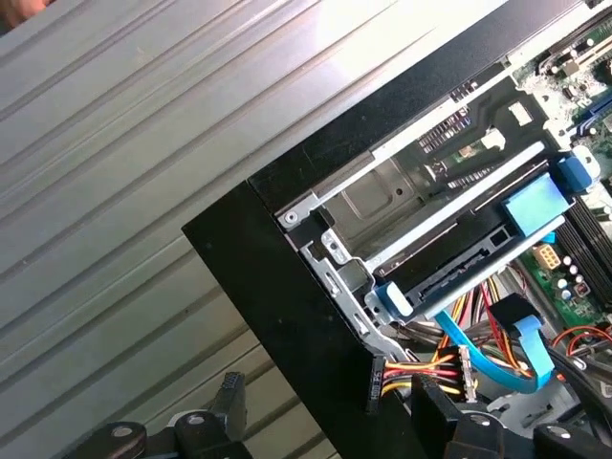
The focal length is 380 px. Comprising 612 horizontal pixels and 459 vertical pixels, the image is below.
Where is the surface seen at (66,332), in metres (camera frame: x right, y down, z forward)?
(-0.212, 0.086, 0.331)

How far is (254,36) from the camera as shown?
0.338 m

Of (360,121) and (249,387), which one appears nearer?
(360,121)

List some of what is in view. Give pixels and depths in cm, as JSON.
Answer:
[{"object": "drive cage", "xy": [382, 205], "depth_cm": 33.3}]

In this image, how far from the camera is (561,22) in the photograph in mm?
170

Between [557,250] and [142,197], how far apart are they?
36.2 centimetres

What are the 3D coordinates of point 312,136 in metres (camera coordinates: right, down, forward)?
(0.003, -0.042, 0.161)

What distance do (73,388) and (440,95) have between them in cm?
37.0

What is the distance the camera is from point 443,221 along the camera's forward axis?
0.601 feet

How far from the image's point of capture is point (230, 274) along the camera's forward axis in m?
0.160

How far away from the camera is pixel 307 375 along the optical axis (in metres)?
0.161

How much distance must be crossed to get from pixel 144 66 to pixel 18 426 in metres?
0.337

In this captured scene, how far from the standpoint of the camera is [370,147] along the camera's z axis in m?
0.164

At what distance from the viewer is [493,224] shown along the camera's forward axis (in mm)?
183

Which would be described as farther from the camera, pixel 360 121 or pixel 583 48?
pixel 583 48

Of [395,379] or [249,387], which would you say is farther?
[249,387]

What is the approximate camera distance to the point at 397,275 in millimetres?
182

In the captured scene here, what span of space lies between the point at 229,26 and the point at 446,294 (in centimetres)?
29.8
